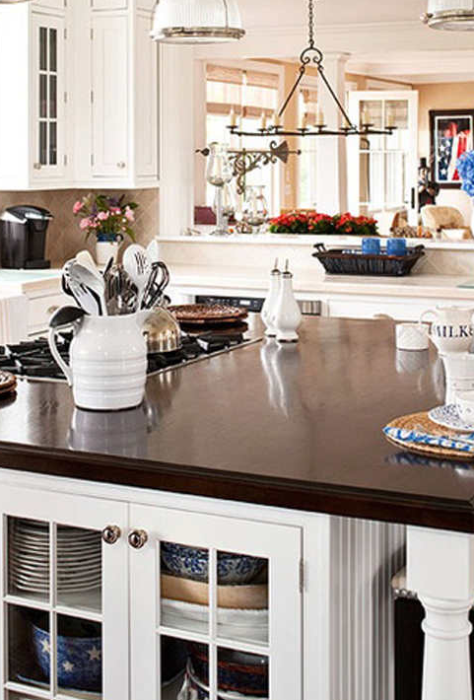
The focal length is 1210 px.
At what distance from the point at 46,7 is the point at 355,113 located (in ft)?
29.7

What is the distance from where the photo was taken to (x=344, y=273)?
6.15 m

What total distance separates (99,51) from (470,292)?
2.40 m

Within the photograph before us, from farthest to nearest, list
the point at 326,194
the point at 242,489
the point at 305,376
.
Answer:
1. the point at 326,194
2. the point at 305,376
3. the point at 242,489

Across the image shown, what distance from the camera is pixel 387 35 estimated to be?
34.4ft

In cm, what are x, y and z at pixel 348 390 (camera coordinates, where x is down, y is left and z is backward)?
(10, -28, -302)

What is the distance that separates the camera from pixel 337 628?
7.26 ft

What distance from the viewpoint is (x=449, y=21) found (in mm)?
3582

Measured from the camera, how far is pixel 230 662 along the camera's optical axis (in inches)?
90.0

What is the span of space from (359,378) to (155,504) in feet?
3.39

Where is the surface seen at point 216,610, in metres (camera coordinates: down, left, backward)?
(0.49, 0.04, -2.28)

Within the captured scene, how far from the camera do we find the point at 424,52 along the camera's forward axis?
11.6 meters

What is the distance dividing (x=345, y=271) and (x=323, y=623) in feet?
13.4

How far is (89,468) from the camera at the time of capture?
7.62 feet

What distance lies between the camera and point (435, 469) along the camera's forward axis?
218 cm

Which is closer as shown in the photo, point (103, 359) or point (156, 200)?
point (103, 359)

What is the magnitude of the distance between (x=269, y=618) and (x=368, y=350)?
1619mm

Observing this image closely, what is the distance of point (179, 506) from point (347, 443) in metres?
0.37

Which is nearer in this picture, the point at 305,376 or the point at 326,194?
the point at 305,376

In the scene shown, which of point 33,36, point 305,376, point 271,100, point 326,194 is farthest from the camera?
point 271,100

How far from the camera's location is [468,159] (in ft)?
19.3

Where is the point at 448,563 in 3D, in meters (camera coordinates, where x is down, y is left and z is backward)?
(0.36, -0.35, -2.02)
